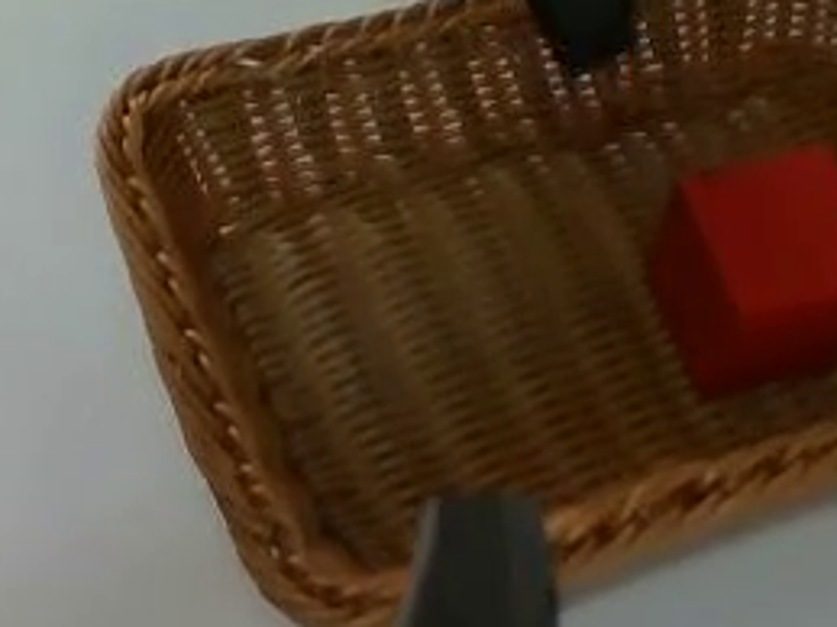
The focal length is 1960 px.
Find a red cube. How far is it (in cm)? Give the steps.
Pixel: (767, 266)
Endpoints: (744, 162), (794, 376)
Apparent size = √((794 − 744)² + (376 − 162)²) = 220 px
Real size ≈ 6.6 cm
Depth = focal length × real size ÷ apparent size = 1960 × 6.6 ÷ 220 = 58.8 cm
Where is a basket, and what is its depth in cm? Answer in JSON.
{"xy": [386, 224], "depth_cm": 63.1}
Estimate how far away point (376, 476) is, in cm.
57.2
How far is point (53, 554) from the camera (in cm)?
56.2
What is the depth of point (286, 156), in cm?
62.3
